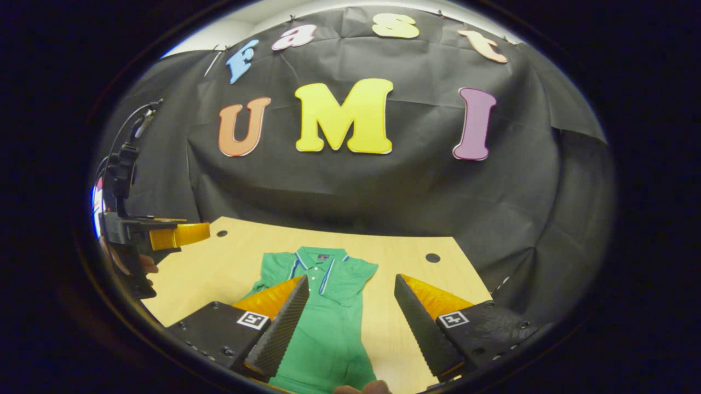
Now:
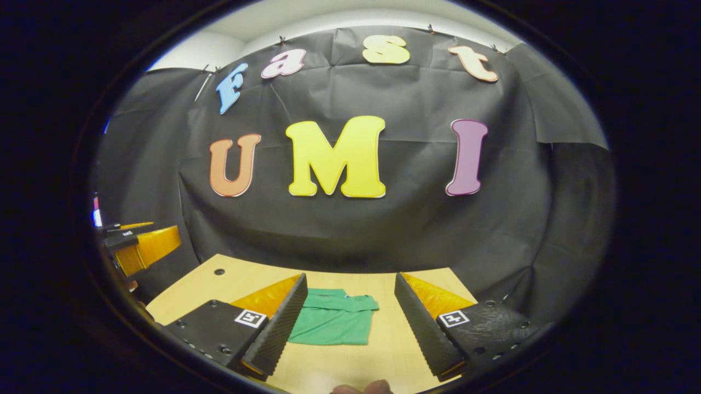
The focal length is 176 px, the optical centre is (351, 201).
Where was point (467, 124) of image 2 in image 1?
[475, 93]
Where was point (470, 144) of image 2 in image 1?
[478, 111]
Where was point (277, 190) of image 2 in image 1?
[284, 148]
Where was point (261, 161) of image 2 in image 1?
[269, 121]
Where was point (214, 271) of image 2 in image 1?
[217, 233]
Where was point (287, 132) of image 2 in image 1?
[296, 93]
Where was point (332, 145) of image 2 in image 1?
[340, 104]
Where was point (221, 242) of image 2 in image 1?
[226, 203]
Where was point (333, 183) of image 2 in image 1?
[339, 139]
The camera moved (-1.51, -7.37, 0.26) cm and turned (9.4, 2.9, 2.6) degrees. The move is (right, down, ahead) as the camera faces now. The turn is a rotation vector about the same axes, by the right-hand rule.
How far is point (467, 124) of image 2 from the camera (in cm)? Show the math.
Same point in image 1: (475, 93)
Lens distortion: too large to triangulate
Depth ≈ 48.6 cm
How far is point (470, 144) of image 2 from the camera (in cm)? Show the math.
Same point in image 1: (478, 111)
Lens distortion: too large to triangulate
Depth ≈ 50.0 cm
